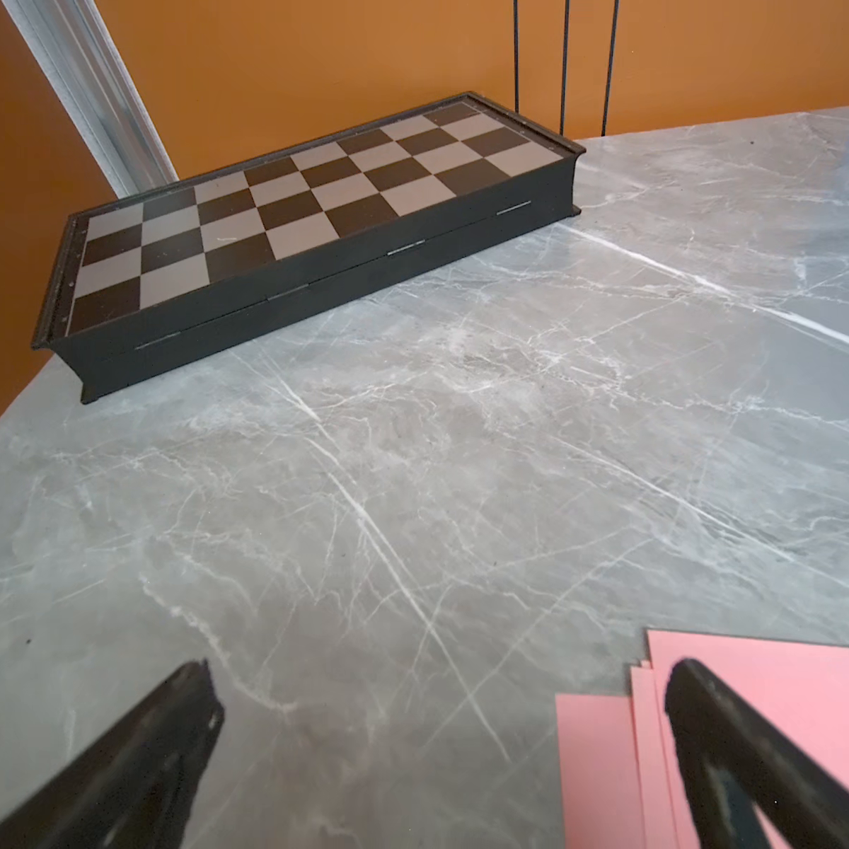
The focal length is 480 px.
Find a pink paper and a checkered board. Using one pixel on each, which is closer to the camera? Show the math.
Pink paper: pixel (601, 797), depth ~ 12.2 cm
Checkered board: pixel (177, 243), depth ~ 27.9 cm
Compare the depths: 12.2 < 27.9
Answer: pink paper
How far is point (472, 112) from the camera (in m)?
0.355
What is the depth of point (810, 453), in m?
0.177
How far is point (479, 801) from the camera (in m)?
0.125
